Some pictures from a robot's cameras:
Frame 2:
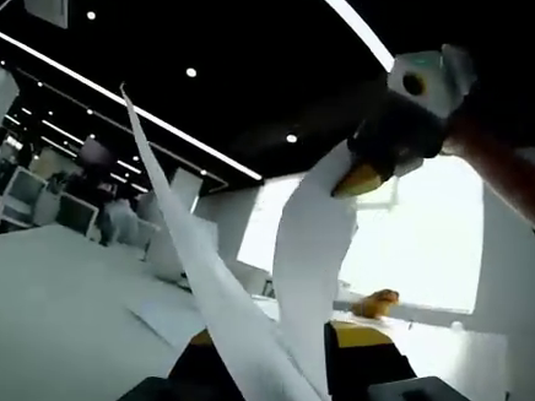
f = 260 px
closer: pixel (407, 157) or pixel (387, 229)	pixel (407, 157)
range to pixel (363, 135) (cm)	25
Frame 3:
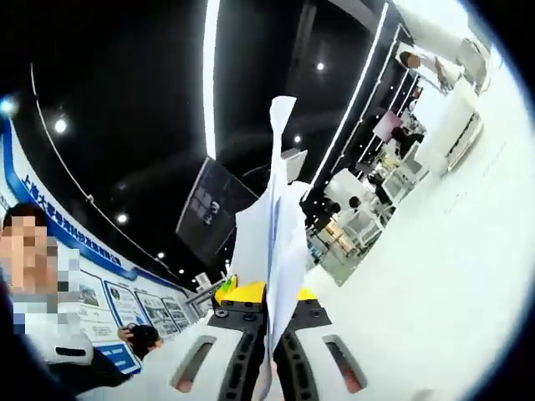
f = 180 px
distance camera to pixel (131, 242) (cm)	256
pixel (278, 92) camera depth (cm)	241
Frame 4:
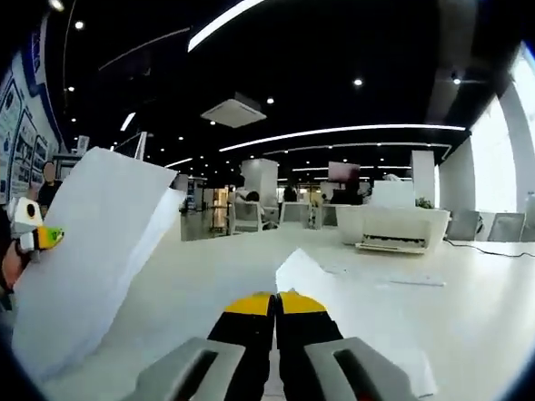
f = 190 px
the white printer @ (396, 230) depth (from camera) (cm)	56
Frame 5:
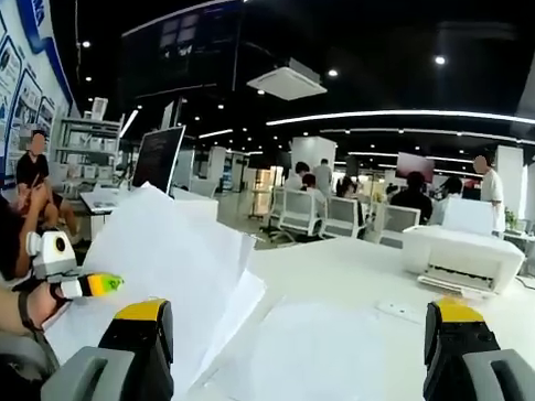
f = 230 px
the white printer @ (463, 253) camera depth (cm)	49
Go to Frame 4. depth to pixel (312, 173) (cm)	575
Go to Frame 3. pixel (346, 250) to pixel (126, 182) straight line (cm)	563
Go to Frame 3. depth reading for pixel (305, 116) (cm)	318
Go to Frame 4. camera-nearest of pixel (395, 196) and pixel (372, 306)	pixel (372, 306)
